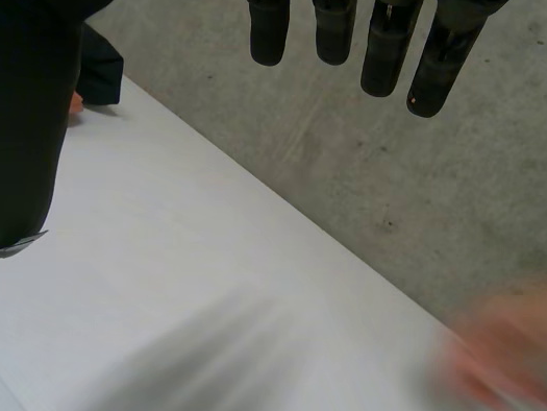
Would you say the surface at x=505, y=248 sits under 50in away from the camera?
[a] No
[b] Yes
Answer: b
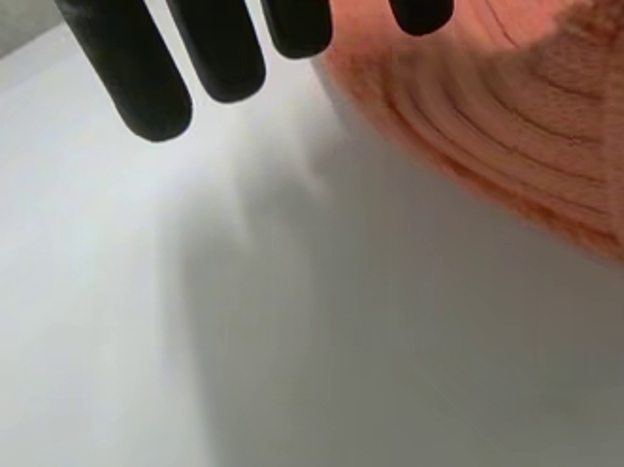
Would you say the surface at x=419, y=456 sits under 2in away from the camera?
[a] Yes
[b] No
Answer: b
